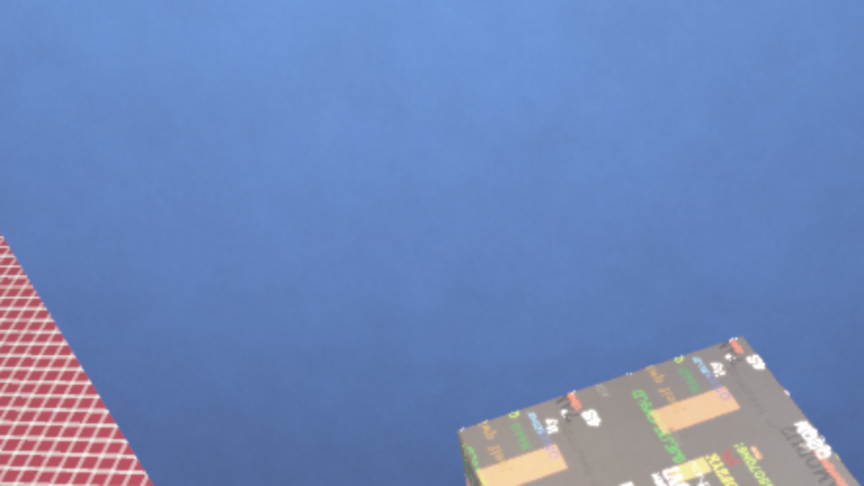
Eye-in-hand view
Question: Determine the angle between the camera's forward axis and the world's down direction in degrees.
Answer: 51°

